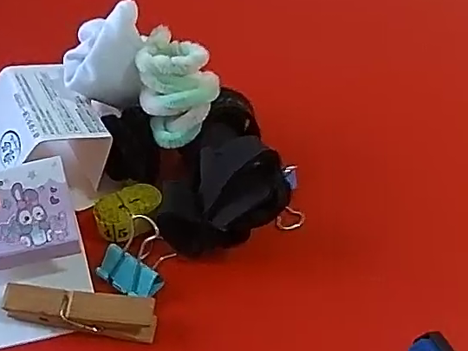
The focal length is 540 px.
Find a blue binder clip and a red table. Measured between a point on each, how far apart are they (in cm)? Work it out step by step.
Blue binder clip: pixel (128, 275), depth: about 21.1 cm
Red table: pixel (396, 46), depth: about 32.4 cm
Gap across the image: about 20.9 cm
Depth gap = 32.4 - 21.1 = 11.3 cm
Total distance = sqrt(gap across the image^2 + depth gap^2) = sqrt(20.9^2 + 11.3^2) = 23.8 cm
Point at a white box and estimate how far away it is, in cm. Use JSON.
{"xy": [37, 126], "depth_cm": 21.5}
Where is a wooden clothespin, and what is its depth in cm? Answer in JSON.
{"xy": [79, 310], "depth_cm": 19.7}
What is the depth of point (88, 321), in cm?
19.6
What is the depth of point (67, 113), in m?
0.229
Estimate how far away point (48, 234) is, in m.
0.206
